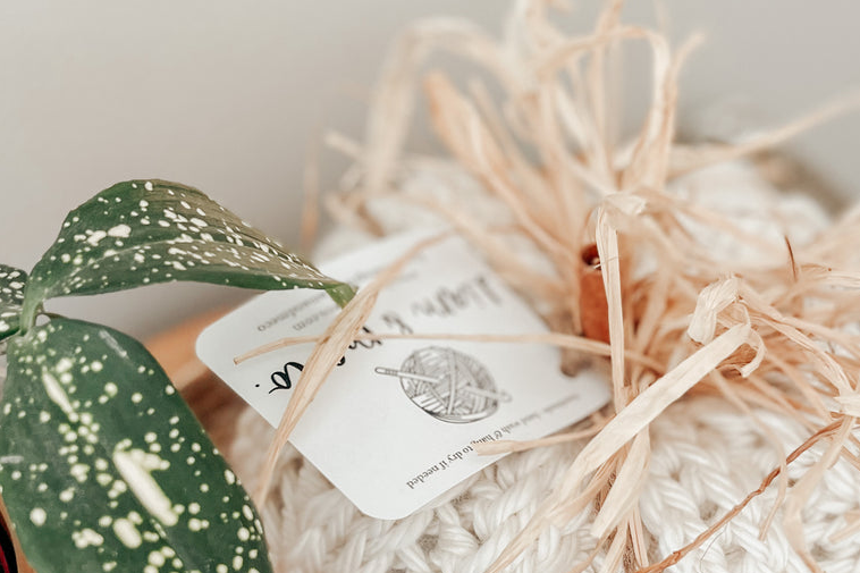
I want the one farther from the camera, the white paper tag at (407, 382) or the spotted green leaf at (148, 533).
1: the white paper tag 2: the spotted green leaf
1
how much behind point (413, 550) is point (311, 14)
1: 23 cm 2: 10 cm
2
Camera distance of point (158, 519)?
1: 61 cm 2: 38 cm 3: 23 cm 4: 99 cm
3
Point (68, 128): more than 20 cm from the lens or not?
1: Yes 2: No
1
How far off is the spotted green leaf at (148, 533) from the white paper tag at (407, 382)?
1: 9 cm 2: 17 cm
1
